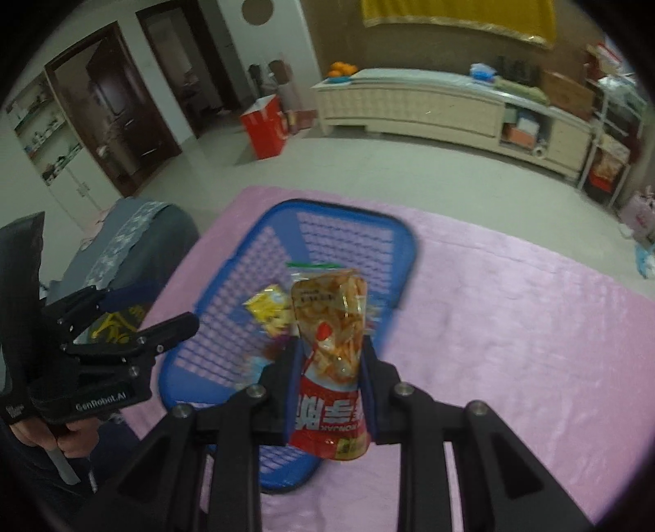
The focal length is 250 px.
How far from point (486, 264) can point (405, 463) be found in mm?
351

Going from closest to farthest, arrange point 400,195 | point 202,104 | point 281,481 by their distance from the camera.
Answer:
point 281,481
point 400,195
point 202,104

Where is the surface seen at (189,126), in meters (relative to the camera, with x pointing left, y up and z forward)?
(1.619, 1.776, 2.205)

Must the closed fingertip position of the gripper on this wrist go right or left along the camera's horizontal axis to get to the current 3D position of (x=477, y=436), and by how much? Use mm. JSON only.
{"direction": "right", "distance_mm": 43}

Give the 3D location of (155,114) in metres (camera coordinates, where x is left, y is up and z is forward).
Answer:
(1.824, 1.741, 1.750)

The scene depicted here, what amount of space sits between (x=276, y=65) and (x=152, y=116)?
61.84 inches

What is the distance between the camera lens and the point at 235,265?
10.17 inches

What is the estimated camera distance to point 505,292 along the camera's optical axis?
0.951 feet

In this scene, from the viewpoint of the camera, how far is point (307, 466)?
0.132m

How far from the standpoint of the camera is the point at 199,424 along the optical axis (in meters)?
0.065

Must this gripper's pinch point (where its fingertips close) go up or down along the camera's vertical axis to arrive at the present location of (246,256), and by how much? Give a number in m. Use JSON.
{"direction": "up", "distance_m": 0.061}

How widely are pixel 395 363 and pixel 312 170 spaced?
1264 mm

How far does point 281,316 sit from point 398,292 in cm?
15.0

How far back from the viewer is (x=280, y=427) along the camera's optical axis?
67mm

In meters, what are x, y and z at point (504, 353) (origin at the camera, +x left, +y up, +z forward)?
(-0.223, -0.094, 0.248)

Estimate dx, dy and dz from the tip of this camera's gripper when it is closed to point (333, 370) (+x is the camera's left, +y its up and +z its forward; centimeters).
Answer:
(-0.2, -0.6, -1.9)

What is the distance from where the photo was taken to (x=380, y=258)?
281 mm

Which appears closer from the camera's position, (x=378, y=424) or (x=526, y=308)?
(x=378, y=424)

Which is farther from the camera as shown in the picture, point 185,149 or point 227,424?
point 185,149

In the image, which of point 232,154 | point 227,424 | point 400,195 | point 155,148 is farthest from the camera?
point 155,148

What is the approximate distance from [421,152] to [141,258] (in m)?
1.409

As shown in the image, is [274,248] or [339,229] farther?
[274,248]

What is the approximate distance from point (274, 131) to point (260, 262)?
147.9 centimetres

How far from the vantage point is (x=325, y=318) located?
120mm

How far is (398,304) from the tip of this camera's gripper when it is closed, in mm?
81

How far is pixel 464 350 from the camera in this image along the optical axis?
0.267 metres

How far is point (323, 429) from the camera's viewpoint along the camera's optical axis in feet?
0.352
